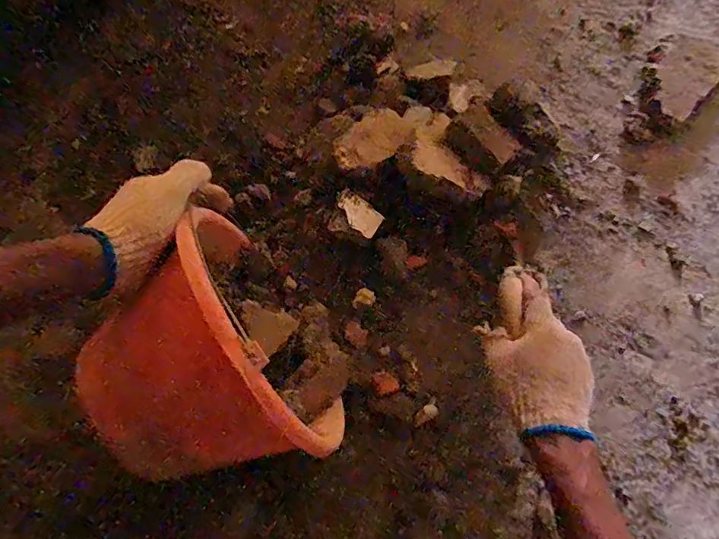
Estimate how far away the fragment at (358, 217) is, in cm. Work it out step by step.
Edges: (337, 198), (378, 228)
True size ≈ 5.7 cm
Size in pixels = √((378 − 337)² + (228 − 198)²) = 51 px
Focal length ≈ 470 px
Distance = focal length × true size / size in pixels = 470 × 5.7 / 51 = 52.5 cm
